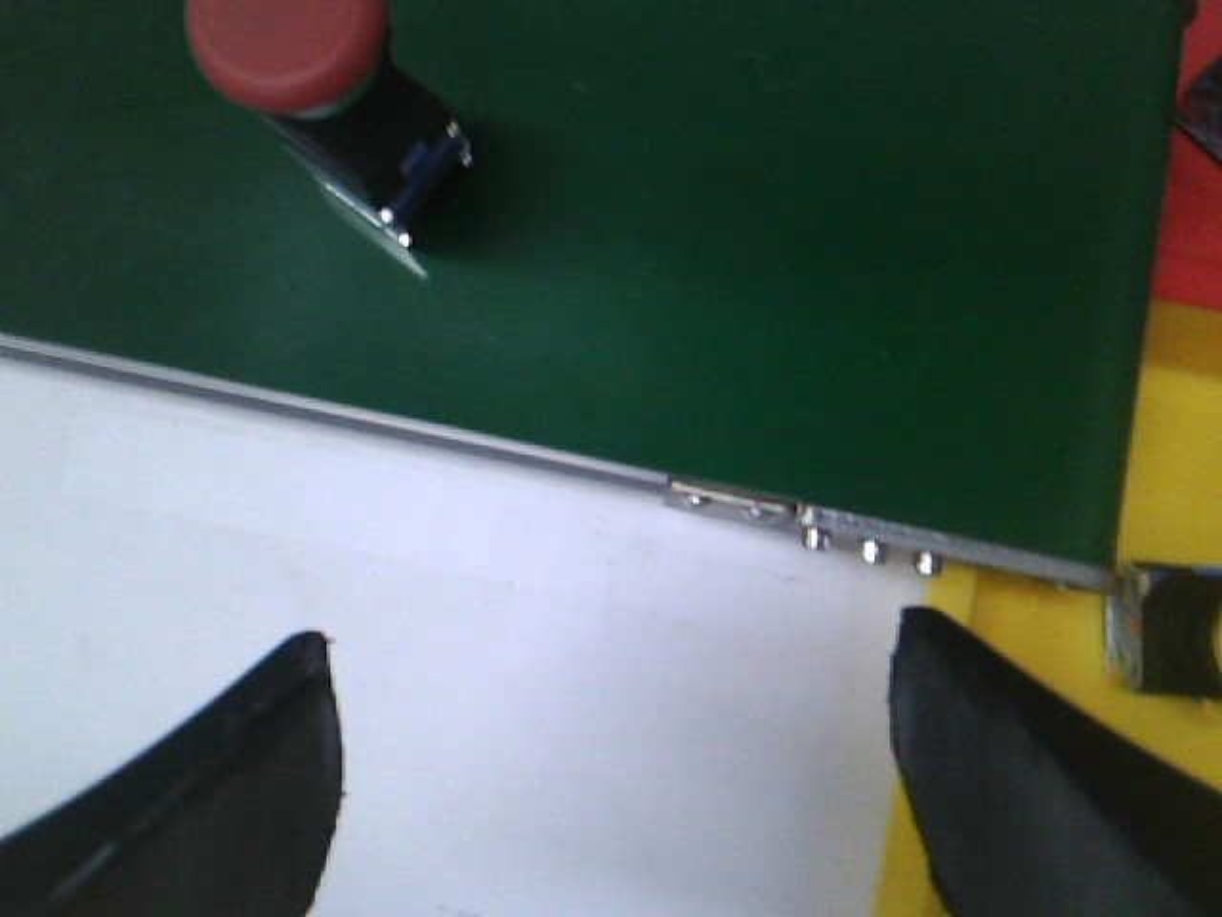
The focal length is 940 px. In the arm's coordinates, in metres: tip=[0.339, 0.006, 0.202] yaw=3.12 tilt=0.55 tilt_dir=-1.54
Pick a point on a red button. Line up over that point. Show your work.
Red button: at (316, 86)
Going straight down, the gripper lands at: (644, 648)
Gap right in the image ≈ -0.057 m
Gap up in the image ≈ 0.108 m
Image right, in the arm's axes = (cos(yaw), sin(yaw)) = (cos(3.12), sin(3.12)) = (-1.000, 0.022)
Image up, in the arm's axes = (-sin(yaw), cos(yaw)) = (-0.022, -1.000)
Move = gap right × image right + gap up × image up = -0.057 × (-1.000, 0.022) + 0.108 × (-0.022, -1.000) = (0.055, -0.109) m
Goal = tip + move = (0.339, 0.006) + (0.055, -0.109) = (0.394, -0.103) m
Length of the move = √(0.055² + (-0.109)²) = 0.122 m
Lined up to begin with (within 0.02 m)? 0.122 ≥ 0.02, so no
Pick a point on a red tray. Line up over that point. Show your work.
Red tray: at (1194, 258)
Going straight down, the gripper lands at: (644, 648)
Gap right in the image ≈ 0.181 m
Gap up in the image ≈ 0.121 m
Image right, in the arm's axes = (cos(yaw), sin(yaw)) = (cos(3.12), sin(3.12)) = (-1.000, 0.022)
Image up, in the arm's axes = (-sin(yaw), cos(yaw)) = (-0.022, -1.000)
Move = gap right × image right + gap up × image up = 0.181 × (-1.000, 0.022) + 0.121 × (-0.022, -1.000) = (-0.184, -0.117) m
Goal = tip + move = (0.339, 0.006) + (-0.184, -0.117) = (0.155, -0.111) m
Length of the move = √((-0.184)² + (-0.117)²) = 0.218 m
Lined up to begin with (within 0.02 m)? 0.218 ≥ 0.02, so no
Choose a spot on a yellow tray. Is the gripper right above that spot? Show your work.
Yellow tray: at (1175, 461)
Going straight down, the gripper lands at: (644, 648)
Gap right in the image ≈ 0.168 m
Gap up in the image ≈ 0.056 m
Image right, in the arm's axes = (cos(yaw), sin(yaw)) = (cos(3.12), sin(3.12)) = (-1.000, 0.022)
Image up, in the arm's axes = (-sin(yaw), cos(yaw)) = (-0.022, -1.000)
Move = gap right × image right + gap up × image up = 0.168 × (-1.000, 0.022) + 0.056 × (-0.022, -1.000) = (-0.169, -0.052) m
Goal = tip + move = (0.339, 0.006) + (-0.169, -0.052) = (0.170, -0.046) m
Length of the move = √((-0.169)² + (-0.052)²) = 0.177 m
Lined up (within 0.02 m)? 0.177 ≥ 0.02, so no
